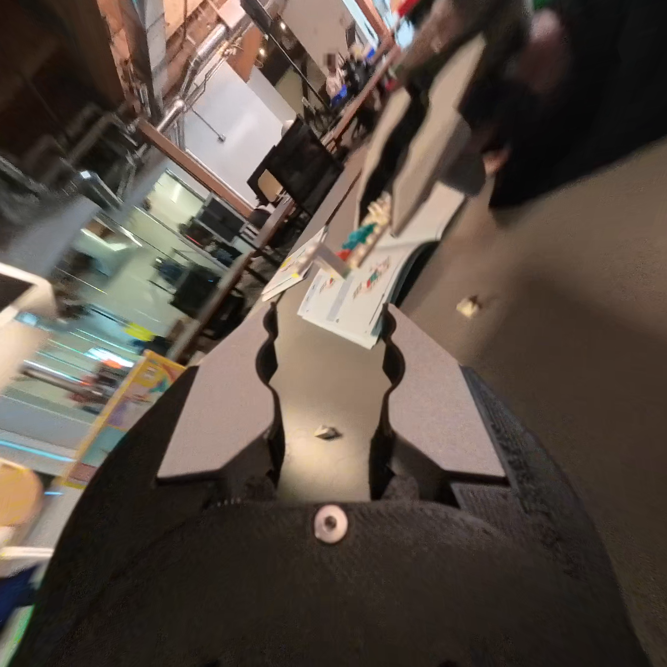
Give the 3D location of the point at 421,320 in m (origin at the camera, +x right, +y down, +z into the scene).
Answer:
(0.071, -0.010, 0.224)

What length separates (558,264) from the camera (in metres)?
0.164

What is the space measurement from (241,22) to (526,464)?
7.362 meters

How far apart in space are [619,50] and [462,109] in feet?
0.374

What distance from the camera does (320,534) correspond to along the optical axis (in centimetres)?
4.9

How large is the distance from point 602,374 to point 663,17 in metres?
0.197

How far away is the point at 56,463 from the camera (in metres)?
3.839

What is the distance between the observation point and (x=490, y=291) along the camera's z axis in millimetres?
190

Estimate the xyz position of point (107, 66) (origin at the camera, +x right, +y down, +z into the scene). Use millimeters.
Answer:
(-2597, -3064, 3216)

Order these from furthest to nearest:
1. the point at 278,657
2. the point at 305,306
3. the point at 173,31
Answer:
the point at 173,31 → the point at 305,306 → the point at 278,657

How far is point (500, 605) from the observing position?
4.1 centimetres

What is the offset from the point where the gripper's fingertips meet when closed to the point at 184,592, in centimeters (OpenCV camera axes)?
(-2.3, 5.4, -11.0)

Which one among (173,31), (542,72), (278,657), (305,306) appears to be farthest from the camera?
(173,31)

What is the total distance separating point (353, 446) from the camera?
20.7cm

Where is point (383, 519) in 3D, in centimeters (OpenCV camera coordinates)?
(0.9, 3.4, 5.1)

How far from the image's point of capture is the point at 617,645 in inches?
1.61

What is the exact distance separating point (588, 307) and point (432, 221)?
182mm

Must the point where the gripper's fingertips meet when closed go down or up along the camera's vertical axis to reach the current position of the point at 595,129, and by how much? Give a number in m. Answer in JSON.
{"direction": "up", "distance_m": 0.114}

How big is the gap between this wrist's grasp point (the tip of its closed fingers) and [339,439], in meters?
0.121

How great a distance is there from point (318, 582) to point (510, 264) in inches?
8.21

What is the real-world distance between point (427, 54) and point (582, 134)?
11.3 centimetres

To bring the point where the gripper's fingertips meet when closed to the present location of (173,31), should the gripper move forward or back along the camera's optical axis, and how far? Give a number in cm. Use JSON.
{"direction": "forward", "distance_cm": 396.9}

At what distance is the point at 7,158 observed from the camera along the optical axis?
9.490 feet

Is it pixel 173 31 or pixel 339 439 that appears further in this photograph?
pixel 173 31

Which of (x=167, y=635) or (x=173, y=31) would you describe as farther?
(x=173, y=31)

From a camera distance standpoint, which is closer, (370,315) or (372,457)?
(372,457)

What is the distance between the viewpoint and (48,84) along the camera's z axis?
128.48 inches
